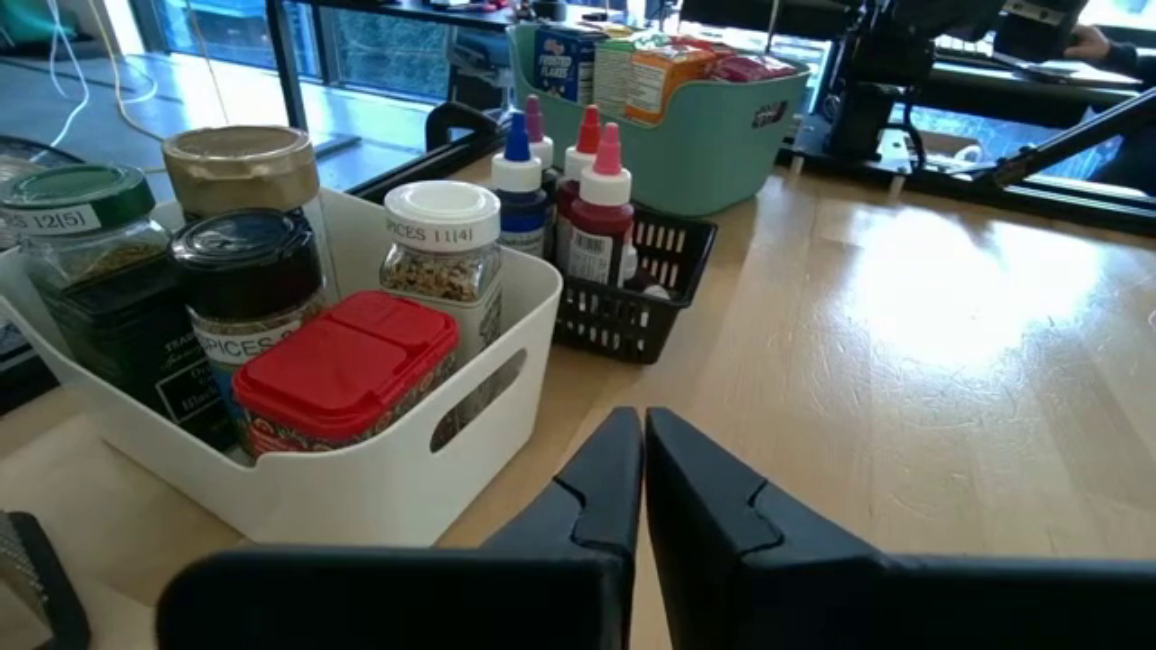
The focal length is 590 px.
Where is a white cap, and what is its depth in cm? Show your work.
Position in the image: (443, 219)
Edges: (387, 216), (499, 216)
Size in the image = 499 - 387 = 112 px
Actual size: about 4.2 cm
Depth = focal length * actual size / size in the image = 590 * 4.2 / 112 = 22.1 cm
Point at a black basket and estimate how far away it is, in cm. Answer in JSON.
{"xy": [616, 322], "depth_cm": 32.8}
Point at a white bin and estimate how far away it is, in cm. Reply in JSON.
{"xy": [380, 493], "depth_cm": 18.4}
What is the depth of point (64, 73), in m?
3.247
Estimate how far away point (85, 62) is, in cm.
341.0
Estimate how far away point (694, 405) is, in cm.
30.5
